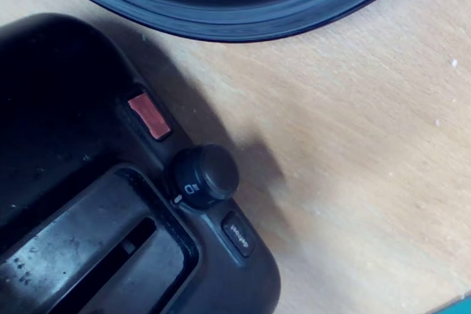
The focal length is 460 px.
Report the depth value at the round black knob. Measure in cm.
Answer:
26.2
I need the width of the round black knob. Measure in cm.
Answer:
3.8
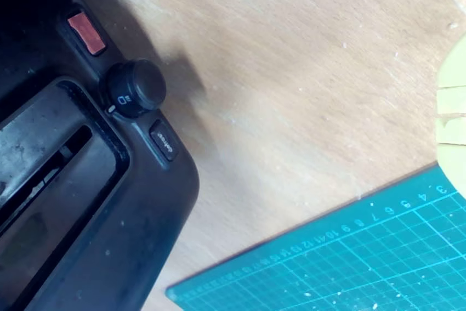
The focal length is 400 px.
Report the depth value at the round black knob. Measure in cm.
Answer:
25.5
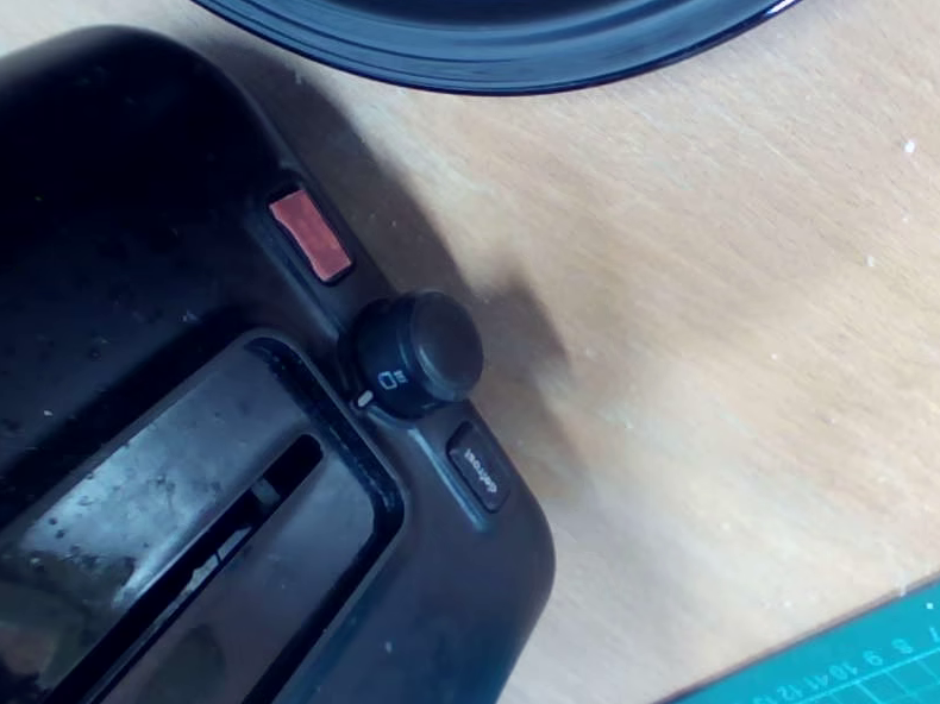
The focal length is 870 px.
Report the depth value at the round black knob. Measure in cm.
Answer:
25.5
